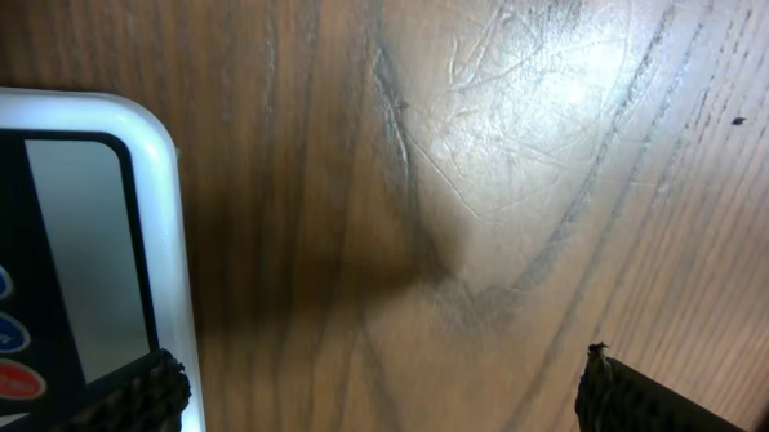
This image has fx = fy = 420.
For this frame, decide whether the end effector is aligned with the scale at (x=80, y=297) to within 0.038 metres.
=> No.
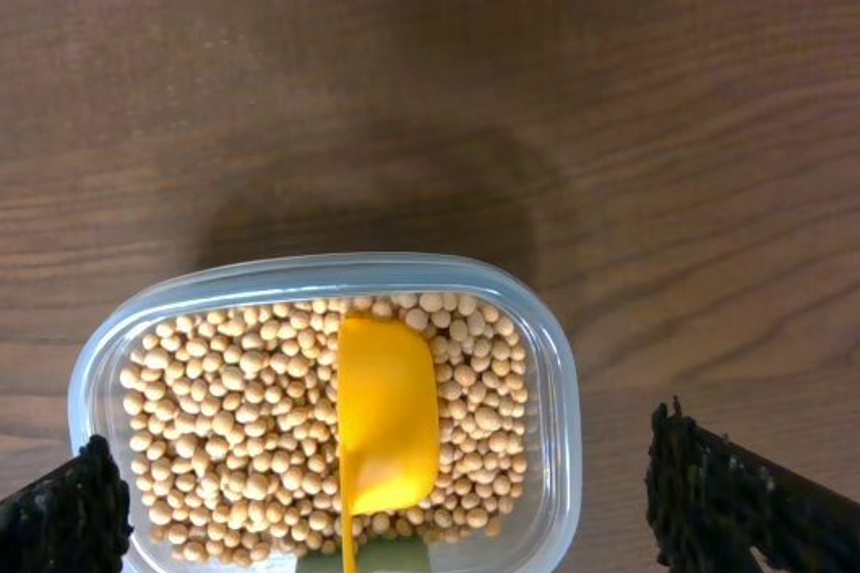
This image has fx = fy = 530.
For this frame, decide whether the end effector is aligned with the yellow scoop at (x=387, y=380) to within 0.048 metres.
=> Yes.
